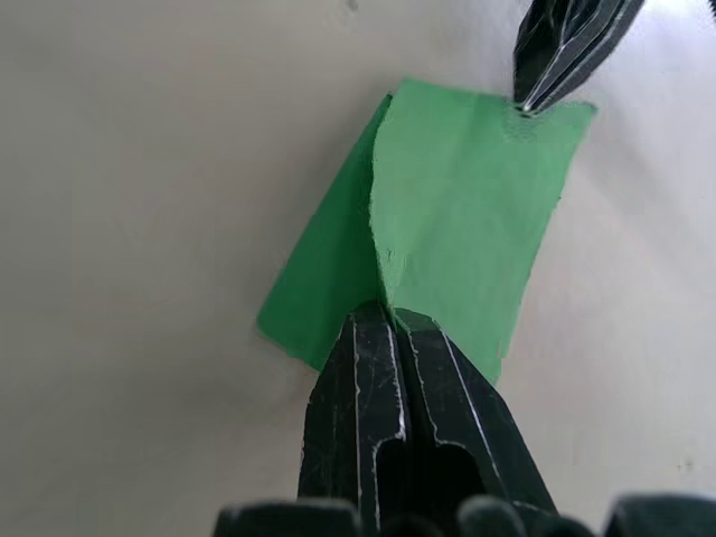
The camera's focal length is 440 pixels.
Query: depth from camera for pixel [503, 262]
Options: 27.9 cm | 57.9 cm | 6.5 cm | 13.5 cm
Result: 13.5 cm
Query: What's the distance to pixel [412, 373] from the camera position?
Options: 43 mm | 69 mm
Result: 69 mm
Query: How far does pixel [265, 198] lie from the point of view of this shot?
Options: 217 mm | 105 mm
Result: 105 mm
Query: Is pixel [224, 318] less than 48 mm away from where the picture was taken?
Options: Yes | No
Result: No
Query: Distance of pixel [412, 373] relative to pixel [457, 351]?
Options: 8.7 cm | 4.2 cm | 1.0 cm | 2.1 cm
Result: 1.0 cm
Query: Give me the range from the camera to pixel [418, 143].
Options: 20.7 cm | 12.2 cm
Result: 12.2 cm
